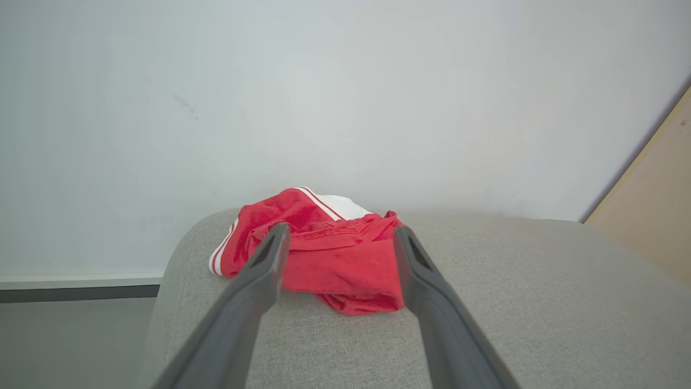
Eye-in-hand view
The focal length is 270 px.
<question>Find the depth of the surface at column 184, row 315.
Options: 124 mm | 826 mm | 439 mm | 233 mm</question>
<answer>233 mm</answer>
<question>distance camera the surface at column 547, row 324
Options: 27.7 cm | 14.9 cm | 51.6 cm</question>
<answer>27.7 cm</answer>
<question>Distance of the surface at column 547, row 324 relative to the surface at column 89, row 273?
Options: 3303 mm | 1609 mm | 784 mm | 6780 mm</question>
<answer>784 mm</answer>
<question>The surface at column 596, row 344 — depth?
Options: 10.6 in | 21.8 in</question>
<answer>10.6 in</answer>
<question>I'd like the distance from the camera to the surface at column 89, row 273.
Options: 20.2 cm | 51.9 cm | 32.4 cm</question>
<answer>51.9 cm</answer>
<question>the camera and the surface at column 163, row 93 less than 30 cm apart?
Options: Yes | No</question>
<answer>No</answer>
